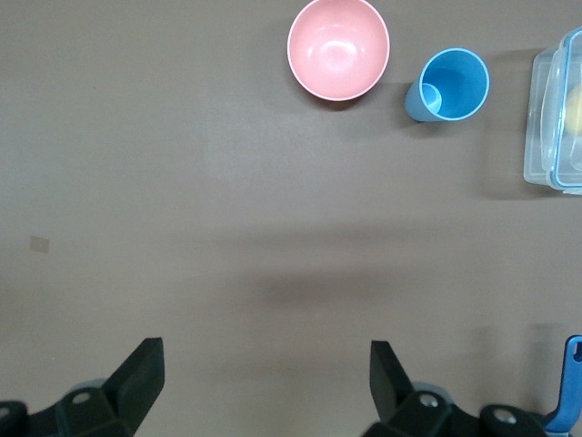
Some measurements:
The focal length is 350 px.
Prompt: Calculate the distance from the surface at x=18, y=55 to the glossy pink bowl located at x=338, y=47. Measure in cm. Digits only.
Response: 47.4

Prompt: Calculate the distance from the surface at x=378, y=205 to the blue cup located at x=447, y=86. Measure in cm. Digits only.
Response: 19.1

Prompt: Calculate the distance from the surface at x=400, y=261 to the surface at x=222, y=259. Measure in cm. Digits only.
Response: 28.0

